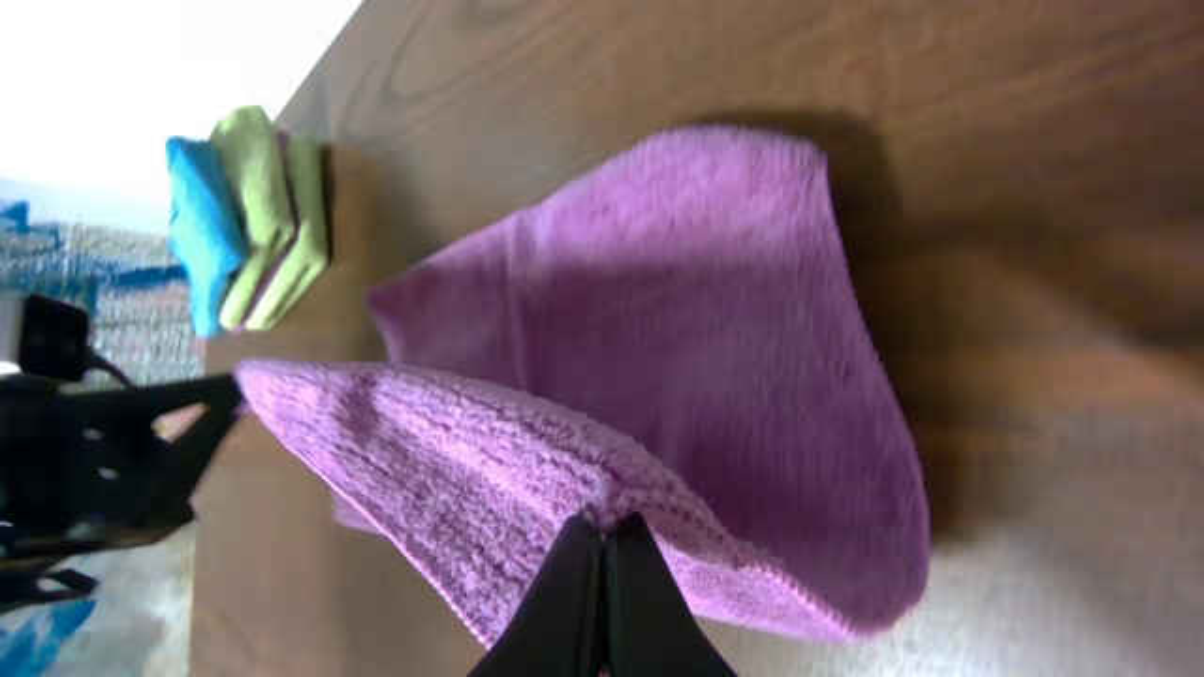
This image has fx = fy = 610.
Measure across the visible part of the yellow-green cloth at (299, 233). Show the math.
Real size: about 15.2 cm
Opposite edges: (281, 316), (319, 149)
Apparent size = sqrt((319 - 281)^2 + (316 - 149)^2) = 171 px
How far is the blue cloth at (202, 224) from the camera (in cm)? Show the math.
Real size: about 12.9 cm
Opposite edges: (178, 138), (223, 297)
Apparent size = sqrt((223 - 178)^2 + (297 - 138)^2) = 165 px
Distance from the camera = focal length * real size / apparent size = 610 * 12.9 / 165 = 47.7 cm
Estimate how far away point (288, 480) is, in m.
0.532
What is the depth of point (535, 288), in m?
0.261
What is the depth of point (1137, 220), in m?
0.126
